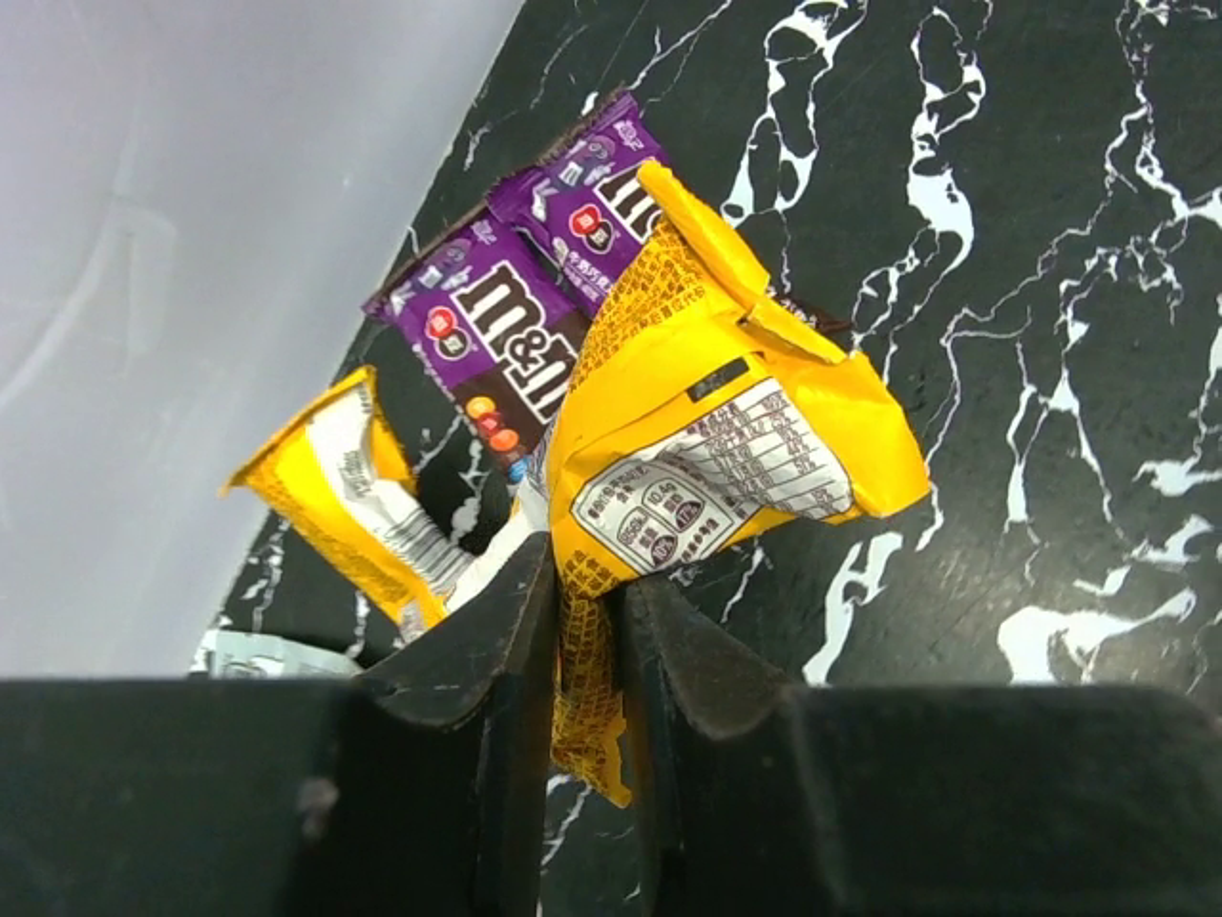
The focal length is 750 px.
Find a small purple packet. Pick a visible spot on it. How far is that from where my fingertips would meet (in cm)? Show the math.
Where the fingertips would meet: pixel (588, 559), depth ~ 14.9 cm
Small purple packet: pixel (583, 209), depth ~ 24.4 cm
Ahead = object depth - fingertip depth = 24.4 - 14.9 = 9.5 cm
Right of the fingertips ~ -0.3 cm
Down from the fingertips ~ -10.2 cm
Total distance = sqrt(ahead**2 + right**2 + down**2) = sqrt(9.5**2 + (-0.3)**2 + (-10.2)**2) = 13.9 cm
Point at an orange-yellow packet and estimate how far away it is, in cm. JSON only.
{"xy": [715, 421], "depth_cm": 10.9}
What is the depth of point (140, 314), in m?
0.246
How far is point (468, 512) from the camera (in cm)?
26.2
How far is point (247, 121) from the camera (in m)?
0.248
